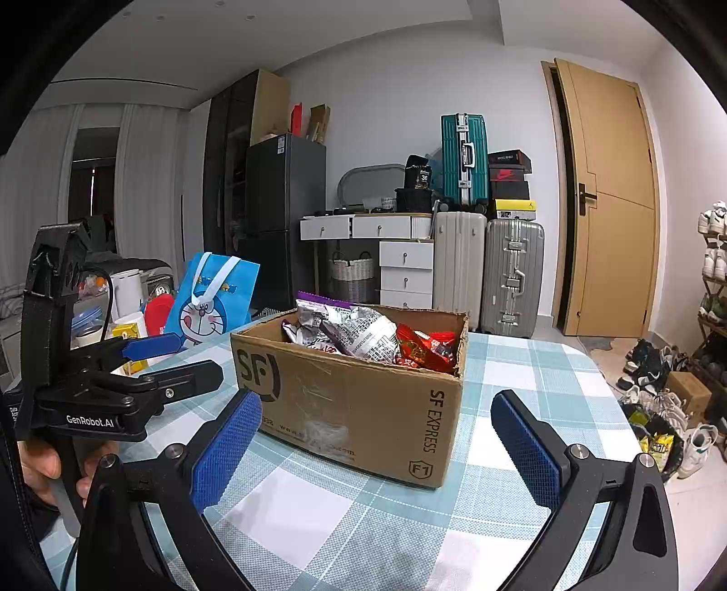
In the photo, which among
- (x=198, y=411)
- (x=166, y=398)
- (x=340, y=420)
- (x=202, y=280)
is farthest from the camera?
(x=202, y=280)

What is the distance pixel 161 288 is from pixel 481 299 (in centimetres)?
199.7

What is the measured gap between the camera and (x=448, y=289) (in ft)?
6.82

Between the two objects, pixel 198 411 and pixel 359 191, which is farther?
pixel 359 191

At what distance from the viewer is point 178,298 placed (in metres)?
0.65

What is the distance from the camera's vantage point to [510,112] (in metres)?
2.07

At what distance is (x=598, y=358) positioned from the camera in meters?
1.75

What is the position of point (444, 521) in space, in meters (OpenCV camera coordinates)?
(0.056, 0.172, 0.179)

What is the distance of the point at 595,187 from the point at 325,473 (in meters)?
3.11

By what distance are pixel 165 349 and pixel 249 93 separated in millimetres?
3535

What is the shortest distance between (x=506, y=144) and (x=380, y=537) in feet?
10.04

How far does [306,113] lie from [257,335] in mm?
3497

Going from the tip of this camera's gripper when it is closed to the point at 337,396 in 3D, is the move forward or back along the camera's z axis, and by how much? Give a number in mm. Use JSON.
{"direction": "forward", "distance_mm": 82}

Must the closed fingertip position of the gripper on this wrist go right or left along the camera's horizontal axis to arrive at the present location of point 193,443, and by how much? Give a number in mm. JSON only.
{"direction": "left", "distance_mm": 59}

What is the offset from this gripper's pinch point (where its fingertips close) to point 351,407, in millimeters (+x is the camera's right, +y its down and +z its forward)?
(-20, 36, 80)

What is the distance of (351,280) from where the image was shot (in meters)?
2.42

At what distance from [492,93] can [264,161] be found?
8.147 feet

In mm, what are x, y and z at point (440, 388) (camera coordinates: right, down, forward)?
(43, 50, 179)

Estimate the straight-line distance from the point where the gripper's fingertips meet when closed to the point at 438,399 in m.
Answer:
0.07

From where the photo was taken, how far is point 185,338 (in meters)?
0.64

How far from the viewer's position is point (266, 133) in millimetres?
2484

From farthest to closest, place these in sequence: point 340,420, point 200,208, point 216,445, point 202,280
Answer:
point 200,208 > point 202,280 > point 340,420 > point 216,445

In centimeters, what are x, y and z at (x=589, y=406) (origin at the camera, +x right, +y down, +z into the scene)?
(30.9, 13.5, 30.2)

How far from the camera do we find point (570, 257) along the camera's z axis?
230.0 cm

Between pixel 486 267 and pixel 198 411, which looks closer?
pixel 198 411

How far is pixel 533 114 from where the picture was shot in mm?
2002

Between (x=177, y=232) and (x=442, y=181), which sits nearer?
(x=442, y=181)
